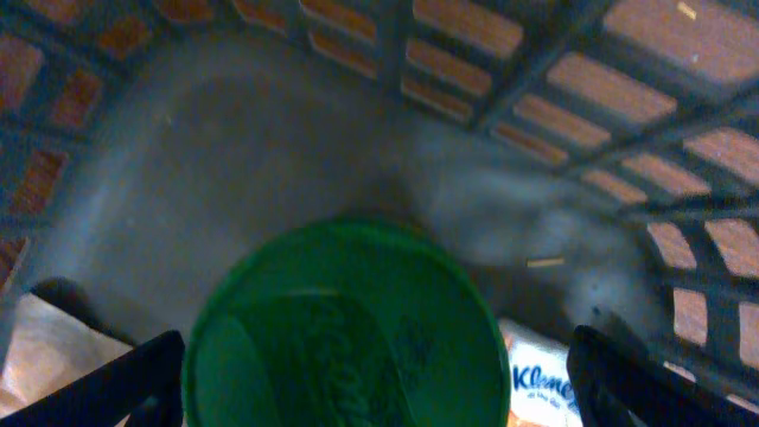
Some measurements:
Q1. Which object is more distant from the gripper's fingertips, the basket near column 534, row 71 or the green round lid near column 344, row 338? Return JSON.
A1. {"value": "basket"}

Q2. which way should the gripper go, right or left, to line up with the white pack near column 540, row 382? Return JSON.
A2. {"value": "right"}

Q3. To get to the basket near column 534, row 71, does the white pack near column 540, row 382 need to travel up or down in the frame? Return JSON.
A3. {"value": "up"}

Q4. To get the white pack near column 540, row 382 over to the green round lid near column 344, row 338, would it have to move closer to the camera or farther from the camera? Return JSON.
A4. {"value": "closer"}

